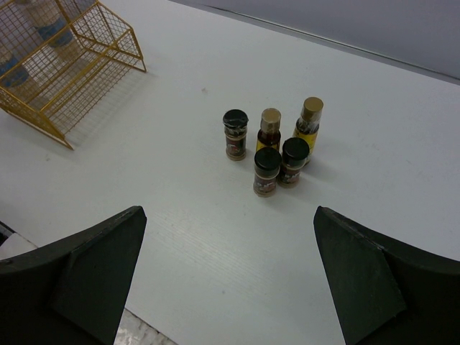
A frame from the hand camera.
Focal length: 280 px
Would you mind estimating how wide the outlying black-capped jar is?
1: 3.7 centimetres
2: 6.1 centimetres
1

So how far away from us is the outlying black-capped jar in this picture?
1: 82.2 centimetres
2: 47.1 centimetres
3: 143.6 centimetres
2

